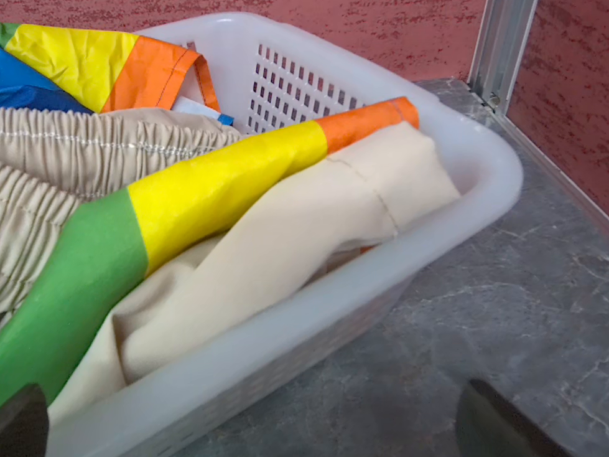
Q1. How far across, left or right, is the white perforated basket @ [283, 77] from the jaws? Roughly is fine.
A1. 3 cm to the right

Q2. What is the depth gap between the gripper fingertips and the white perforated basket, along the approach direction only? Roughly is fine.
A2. Roughly 23 cm

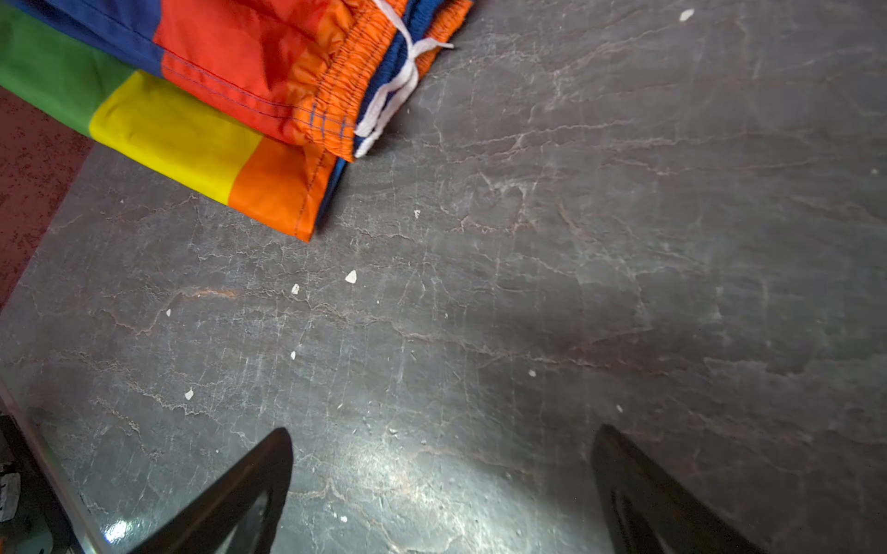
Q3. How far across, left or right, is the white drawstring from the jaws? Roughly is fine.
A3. 2 cm to the left

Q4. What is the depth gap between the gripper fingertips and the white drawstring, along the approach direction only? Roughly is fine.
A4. Roughly 19 cm

